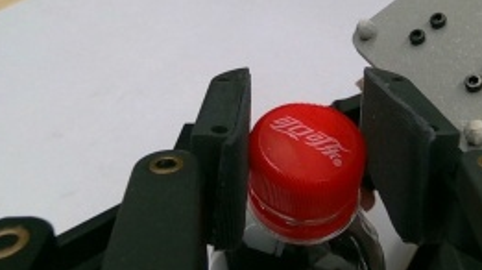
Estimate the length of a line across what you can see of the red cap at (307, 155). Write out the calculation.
True size ≈ 3.4 cm
Edge pixels: (304, 245), (310, 104)
Size in pixels = √((310 - 304)² + (245 - 104)²) = 141 px
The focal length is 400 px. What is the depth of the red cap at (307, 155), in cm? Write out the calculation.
Distance = focal length × true size / size in pixels = 400 × 3.4 / 141 = 9.6 cm
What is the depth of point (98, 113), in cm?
35.6
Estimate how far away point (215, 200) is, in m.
0.080
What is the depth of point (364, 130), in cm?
10.6
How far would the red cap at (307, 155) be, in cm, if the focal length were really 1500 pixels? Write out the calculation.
Distance = focal length × true size / size in pixels = 1500 × 3.4 / 141 = 36.2 cm
